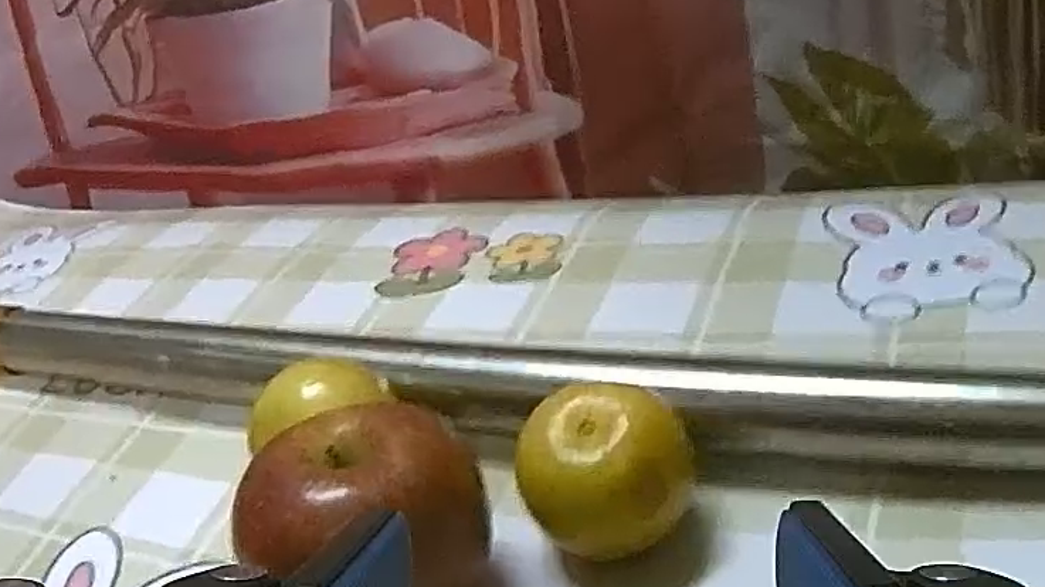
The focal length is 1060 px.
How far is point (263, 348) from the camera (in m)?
0.356
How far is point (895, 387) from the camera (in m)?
0.275
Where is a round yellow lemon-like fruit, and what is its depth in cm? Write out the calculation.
Location: (604, 458)
Endpoints: (515, 472), (694, 472)
Size in pixels = 694 - 515 = 179 px
Physical size: about 4.5 cm
Distance from the camera = focal length * physical size / size in pixels = 1060 * 4.5 / 179 = 26.6 cm
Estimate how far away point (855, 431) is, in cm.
27.6
